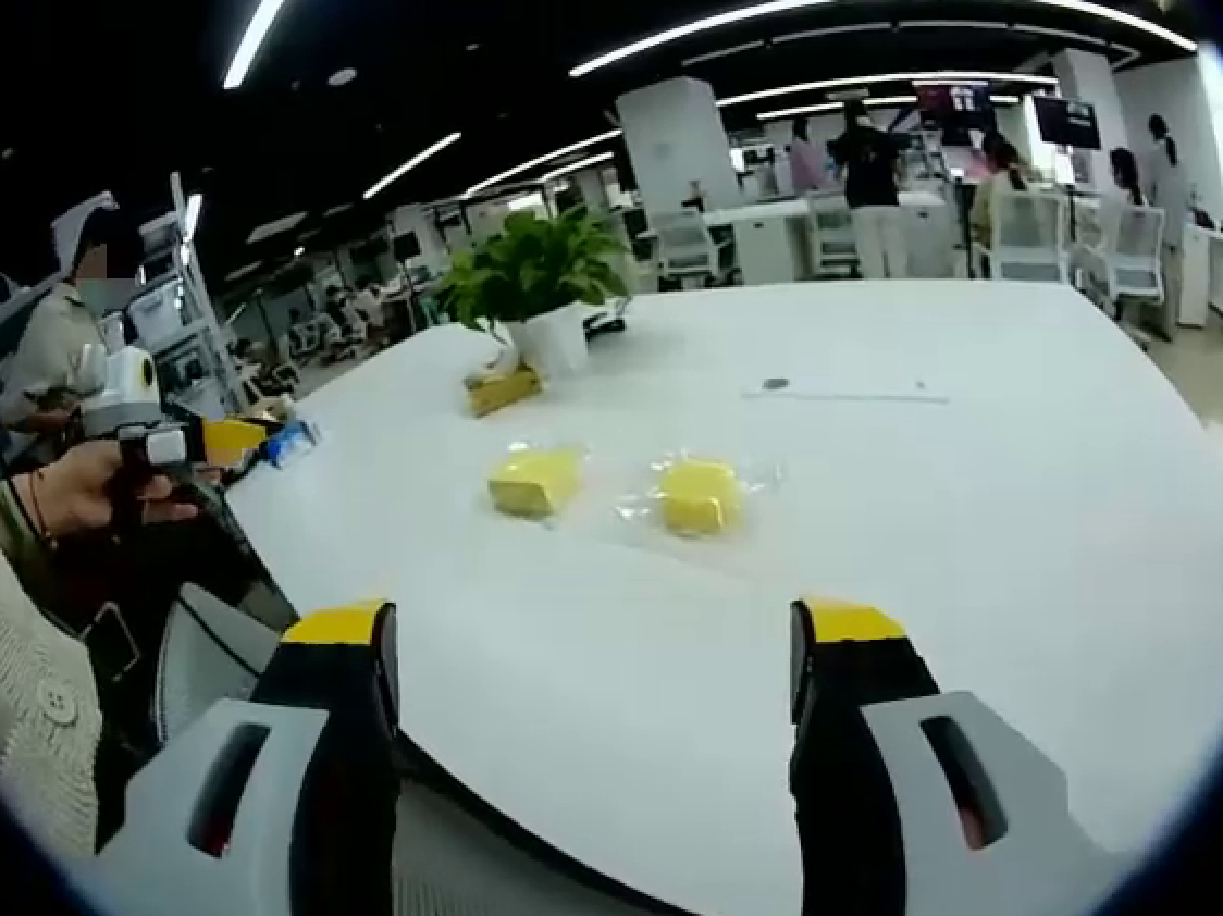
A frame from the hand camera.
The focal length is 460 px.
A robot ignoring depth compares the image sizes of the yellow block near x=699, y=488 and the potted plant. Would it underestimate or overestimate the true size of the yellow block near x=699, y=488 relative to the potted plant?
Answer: overestimate
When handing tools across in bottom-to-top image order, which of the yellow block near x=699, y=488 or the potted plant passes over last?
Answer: the potted plant
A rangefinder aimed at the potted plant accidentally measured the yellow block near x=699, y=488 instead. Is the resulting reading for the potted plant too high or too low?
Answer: too low
